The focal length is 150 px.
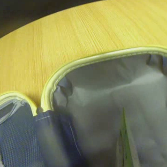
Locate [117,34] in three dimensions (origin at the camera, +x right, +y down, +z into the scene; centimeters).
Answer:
(7.4, -13.7, 34.2)

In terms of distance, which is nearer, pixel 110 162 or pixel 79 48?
pixel 110 162

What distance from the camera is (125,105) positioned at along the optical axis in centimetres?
23.6

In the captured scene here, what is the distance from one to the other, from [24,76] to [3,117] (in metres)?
0.12

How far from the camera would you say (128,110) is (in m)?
0.23

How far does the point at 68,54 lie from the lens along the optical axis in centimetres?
33.2

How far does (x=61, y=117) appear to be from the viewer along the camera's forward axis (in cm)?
20.9

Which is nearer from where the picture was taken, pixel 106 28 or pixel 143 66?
pixel 143 66

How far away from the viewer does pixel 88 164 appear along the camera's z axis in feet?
0.63

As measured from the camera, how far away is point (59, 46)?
0.35 m

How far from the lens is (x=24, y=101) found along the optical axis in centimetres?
21.6

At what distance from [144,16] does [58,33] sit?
23.8 cm

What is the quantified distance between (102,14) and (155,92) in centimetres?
30.7

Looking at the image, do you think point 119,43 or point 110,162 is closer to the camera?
point 110,162

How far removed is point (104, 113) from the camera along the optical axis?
23.9 centimetres

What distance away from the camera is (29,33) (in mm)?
415

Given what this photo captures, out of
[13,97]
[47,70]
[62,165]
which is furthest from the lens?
[47,70]

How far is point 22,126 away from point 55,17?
37.6 centimetres

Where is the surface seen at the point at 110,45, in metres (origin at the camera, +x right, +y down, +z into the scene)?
(0.055, -0.099, 0.326)

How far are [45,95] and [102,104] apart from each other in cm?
9.8

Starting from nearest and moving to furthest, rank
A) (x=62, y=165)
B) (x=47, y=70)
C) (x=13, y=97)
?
(x=62, y=165), (x=13, y=97), (x=47, y=70)

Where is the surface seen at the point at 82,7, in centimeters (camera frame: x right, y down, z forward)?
(-2.5, -28.4, 43.8)

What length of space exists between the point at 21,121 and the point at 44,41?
0.24 m
